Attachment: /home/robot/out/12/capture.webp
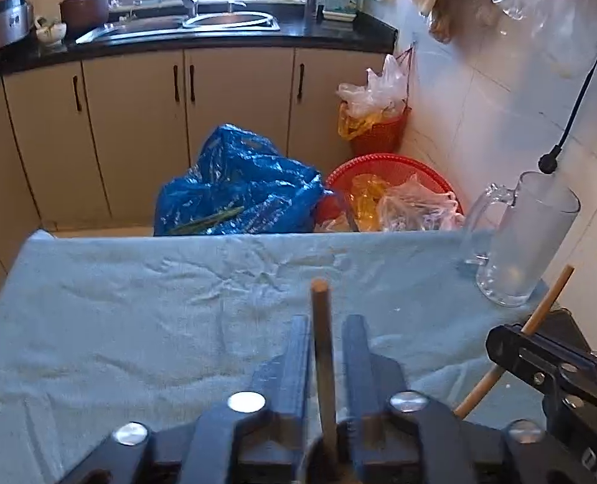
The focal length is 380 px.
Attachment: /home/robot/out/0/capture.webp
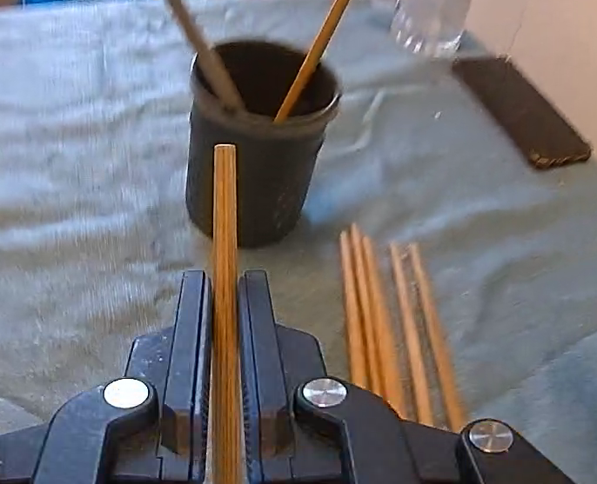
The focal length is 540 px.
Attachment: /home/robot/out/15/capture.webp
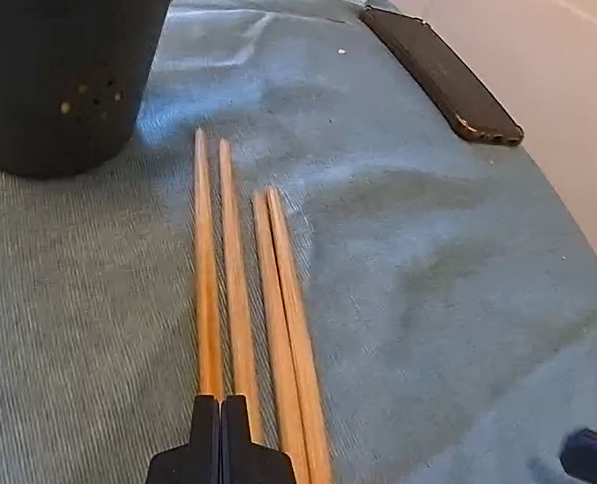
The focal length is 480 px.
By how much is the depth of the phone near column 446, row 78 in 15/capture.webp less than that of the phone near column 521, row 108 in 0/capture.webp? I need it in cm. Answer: 12.6 cm
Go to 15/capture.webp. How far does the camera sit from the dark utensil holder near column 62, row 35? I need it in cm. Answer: 11.5 cm
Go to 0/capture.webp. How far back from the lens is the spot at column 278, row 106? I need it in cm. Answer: 31.9 cm
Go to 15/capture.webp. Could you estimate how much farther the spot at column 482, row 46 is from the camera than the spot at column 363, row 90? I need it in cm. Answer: 21.6 cm
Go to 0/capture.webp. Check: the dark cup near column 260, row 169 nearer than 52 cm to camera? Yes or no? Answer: Yes
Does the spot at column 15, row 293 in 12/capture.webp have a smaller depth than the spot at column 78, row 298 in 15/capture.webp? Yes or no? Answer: No
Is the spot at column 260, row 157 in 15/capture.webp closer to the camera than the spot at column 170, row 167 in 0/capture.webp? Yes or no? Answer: Yes
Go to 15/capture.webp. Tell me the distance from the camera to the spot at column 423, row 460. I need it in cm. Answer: 15.2 cm
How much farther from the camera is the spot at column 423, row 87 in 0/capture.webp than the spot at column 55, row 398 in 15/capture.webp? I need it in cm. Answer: 36.8 cm
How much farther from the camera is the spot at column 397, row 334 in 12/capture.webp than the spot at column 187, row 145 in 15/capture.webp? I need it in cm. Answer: 18.6 cm
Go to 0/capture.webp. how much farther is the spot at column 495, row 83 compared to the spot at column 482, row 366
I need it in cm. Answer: 20.2 cm
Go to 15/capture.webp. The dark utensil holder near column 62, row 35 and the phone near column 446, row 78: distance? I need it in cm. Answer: 30.3 cm
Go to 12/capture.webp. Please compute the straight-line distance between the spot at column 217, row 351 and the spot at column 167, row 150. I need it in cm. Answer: 112.7 cm
